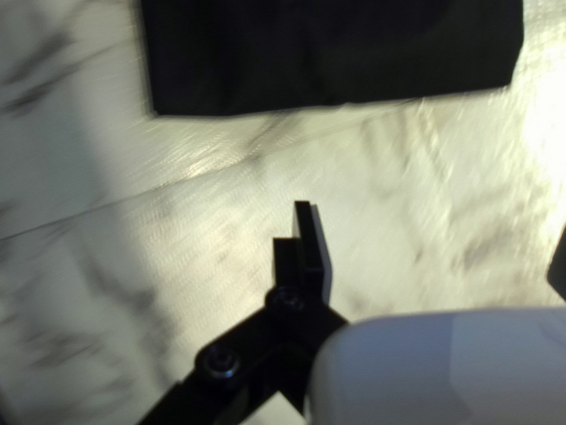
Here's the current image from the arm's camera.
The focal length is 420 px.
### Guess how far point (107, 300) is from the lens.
38.1 centimeters

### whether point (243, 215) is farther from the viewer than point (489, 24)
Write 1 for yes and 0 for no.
1

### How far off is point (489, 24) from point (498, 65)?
2.5 centimeters

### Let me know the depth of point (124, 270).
37.1 centimeters

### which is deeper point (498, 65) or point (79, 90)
point (79, 90)

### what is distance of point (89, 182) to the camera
35.2 centimeters

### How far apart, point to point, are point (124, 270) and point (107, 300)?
3.7 centimeters

